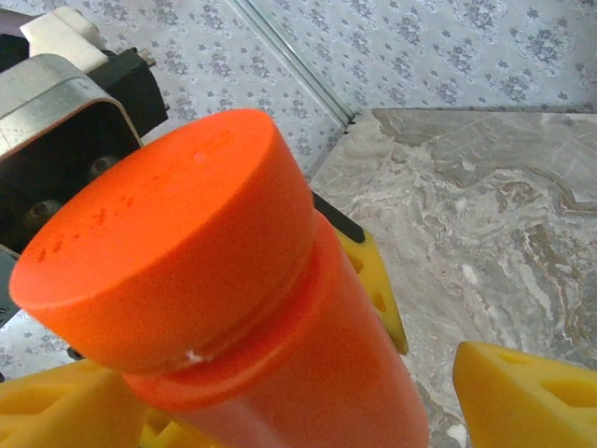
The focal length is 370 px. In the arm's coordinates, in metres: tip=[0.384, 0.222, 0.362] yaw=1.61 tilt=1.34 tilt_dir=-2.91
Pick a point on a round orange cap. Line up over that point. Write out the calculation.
Round orange cap: at (159, 233)
Where the gripper would land: (303, 362)
Error right in the picture: about 0.023 m (measured in the arm's xy plane; from this camera angle, the point appears left of the landing spot)
Error up in the picture: about -0.013 m (measured in the arm's xy plane; from this camera angle, the point appears above the landing spot)
Picture right, in the arm's axes = (cos(yaw), sin(yaw)) = (cos(1.61), sin(1.61)) = (-0.039, 0.999)
Picture up, in the arm's axes = (-sin(yaw), cos(yaw)) = (-0.999, -0.039)
Move = error right * picture right + error up * picture up = 0.023 * (-0.039, 0.999) + (-0.013) * (-0.999, -0.039) = (0.012, 0.023) m
New position = tip + move = (0.384, 0.222) + (0.012, 0.023) = (0.396, 0.245) m
Distance to move = sqrt(0.012^2 + 0.023^2) = 0.026 m
Lined up already (within 0.02 m)? 0.026 >= 0.02, so no
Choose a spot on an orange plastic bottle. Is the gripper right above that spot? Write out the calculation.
Orange plastic bottle: at (308, 373)
Where the gripper would land: (303, 362)
Error right in the picture: about 0.021 m
Error up in the picture: about -0.020 m
Picture right, in the arm's axes = (cos(yaw), sin(yaw)) = (cos(1.61), sin(1.61)) = (-0.039, 0.999)
Picture up, in the arm's axes = (-sin(yaw), cos(yaw)) = (-0.999, -0.039)
Move = error right * picture right + error up * picture up = 0.021 * (-0.039, 0.999) + (-0.020) * (-0.999, -0.039) = (0.019, 0.022) m
New position = tip + move = (0.384, 0.222) + (0.019, 0.022) = (0.403, 0.244) m
Distance to move = sqrt(0.019^2 + 0.022^2) = 0.029 m
Lined up (within 0.02 m)? 0.029 >= 0.02, so no
